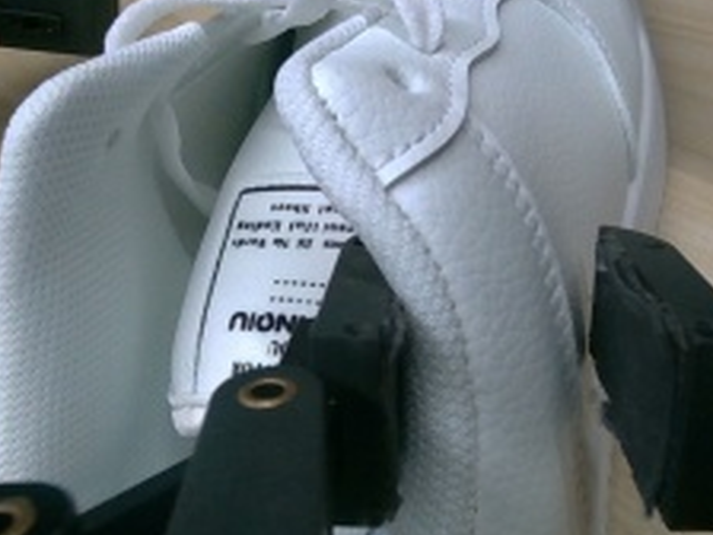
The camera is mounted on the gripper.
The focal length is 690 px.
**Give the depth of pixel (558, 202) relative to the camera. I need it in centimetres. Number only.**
10.8

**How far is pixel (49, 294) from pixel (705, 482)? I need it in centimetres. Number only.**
9.3

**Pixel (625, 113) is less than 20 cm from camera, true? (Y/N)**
Y

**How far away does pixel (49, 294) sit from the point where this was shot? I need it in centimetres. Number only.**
10.9

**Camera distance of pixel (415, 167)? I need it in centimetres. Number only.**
8.6

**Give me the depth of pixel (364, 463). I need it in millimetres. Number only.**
79

